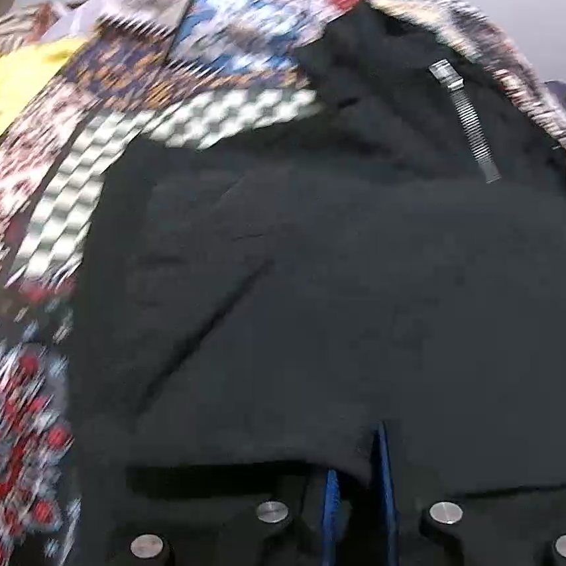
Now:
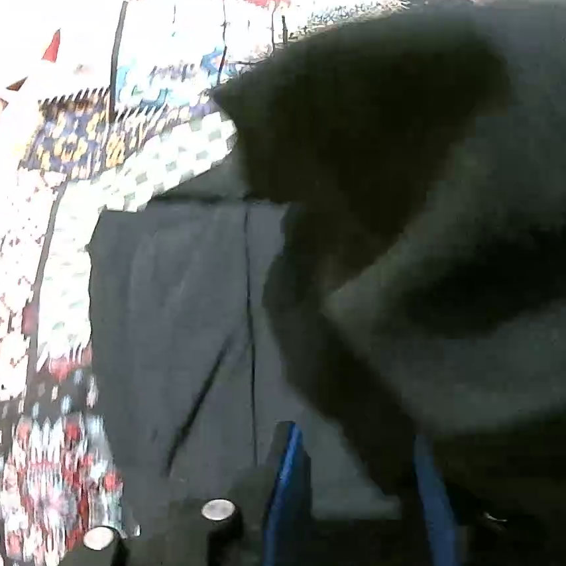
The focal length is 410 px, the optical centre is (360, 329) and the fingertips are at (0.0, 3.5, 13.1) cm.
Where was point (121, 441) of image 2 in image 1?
[82, 393]
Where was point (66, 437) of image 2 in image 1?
[20, 369]
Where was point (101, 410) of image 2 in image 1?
[68, 351]
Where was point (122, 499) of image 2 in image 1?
[64, 460]
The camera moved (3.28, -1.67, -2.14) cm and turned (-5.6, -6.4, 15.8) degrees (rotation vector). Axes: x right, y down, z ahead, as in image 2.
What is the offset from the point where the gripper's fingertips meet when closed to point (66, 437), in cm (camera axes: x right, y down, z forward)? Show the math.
Same point in image 1: (20, 369)
Lens distortion: significant, but it mostly cancels in the depth
Without the rotation = (20, 369) rotated by (5.6, 6.4, -15.8) degrees = (110, 405)
Disparity in x = 110 - 66 = 44 px
Pixels from centre = 110 - 360 = -250 px
Depth = (focal length * move right - pixels from centre * move ahead) / disparity = (410 * 3.28 - (-250) * (-2.14)) / 44 = (1344.8 - 535) / 44 = 809.8 / 44 = 18.4 cm
Right of the camera: about -16.8 cm
Down from the camera: about 6.2 cm
Offset = (right, down, depth) - fingertips = (-16.8, 6.2, 18.4) - (0.0, 3.5, 13.1) = (-16.8, 2.7, 5.3) cm
Between the fingers? no
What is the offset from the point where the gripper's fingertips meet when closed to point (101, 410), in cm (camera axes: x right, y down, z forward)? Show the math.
Same point in image 1: (68, 351)
Lens distortion: too large to triangulate
Estimated depth: about 18.5 cm
Right of the camera: about -13.9 cm
Down from the camera: about 4.4 cm
Offset = (right, down, depth) - fingertips = (-13.9, 4.4, 18.5) - (0.0, 3.5, 13.1) = (-13.9, 0.9, 5.4) cm
Between the fingers? no
